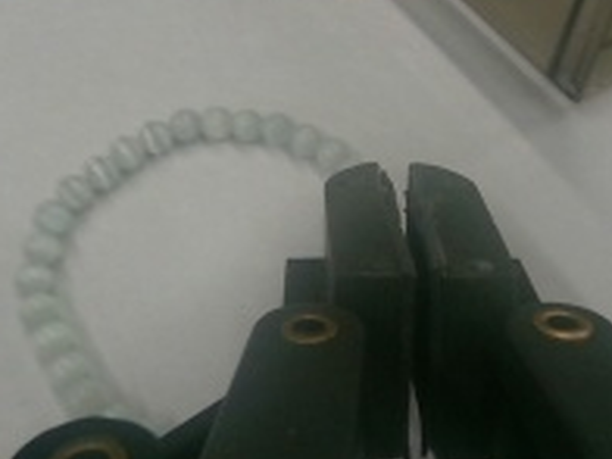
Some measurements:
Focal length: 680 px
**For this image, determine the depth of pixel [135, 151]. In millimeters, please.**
126 mm

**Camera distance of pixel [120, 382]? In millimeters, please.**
107 mm

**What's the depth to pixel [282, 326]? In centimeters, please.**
7.4 cm

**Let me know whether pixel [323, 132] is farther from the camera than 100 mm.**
yes

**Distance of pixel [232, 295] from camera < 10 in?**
yes

